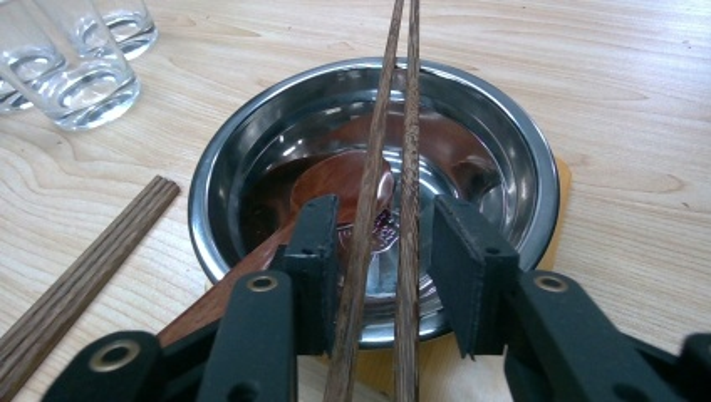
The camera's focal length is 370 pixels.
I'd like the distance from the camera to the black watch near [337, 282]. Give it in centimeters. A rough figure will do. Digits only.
Not in the image
Report the depth value at the steel bowl near [537, 151]. Give it in centimeters. A rough figure will do. Digits only.
13
how far the point at [383, 270] from the wooden spoon near [336, 180]
Give it in centimeters. A rough figure will do. Digits only.
5
